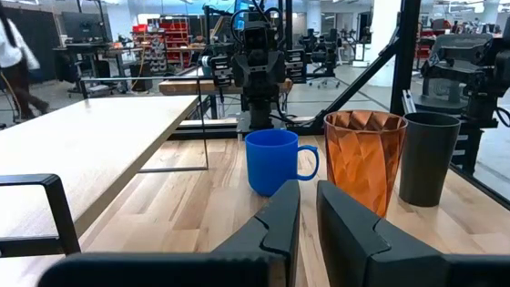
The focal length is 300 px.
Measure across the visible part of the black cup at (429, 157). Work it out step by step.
Real span ≈ 15.1 cm
Endpoints: (426, 206), (433, 113)
Span in pixels = sqrt((433 - 426)^2 + (206 - 113)^2) = 93 px
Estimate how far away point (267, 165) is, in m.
0.467
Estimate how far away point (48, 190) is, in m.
0.153
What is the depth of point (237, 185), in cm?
53.7
